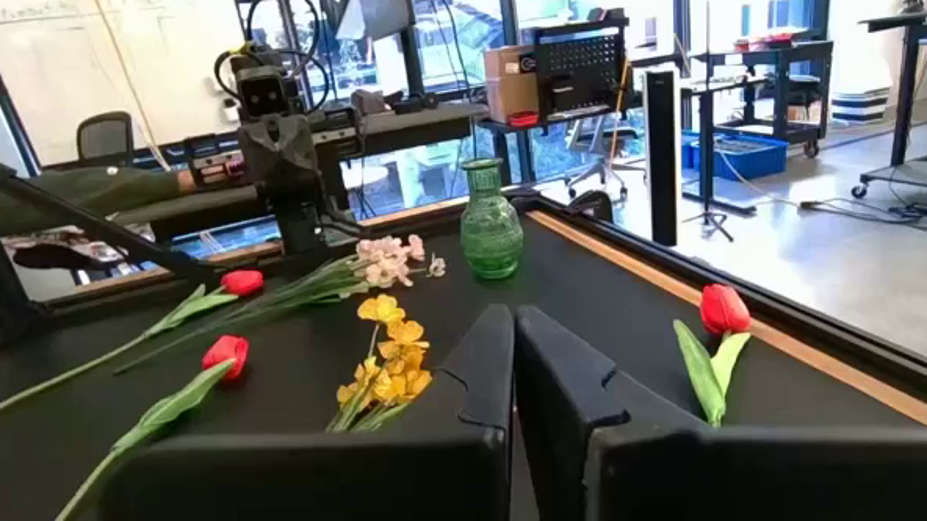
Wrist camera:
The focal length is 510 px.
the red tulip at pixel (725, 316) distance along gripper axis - 27 cm.
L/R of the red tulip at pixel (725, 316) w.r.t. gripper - Right.
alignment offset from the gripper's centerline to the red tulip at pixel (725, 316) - Right by 19 cm, down by 15 cm.
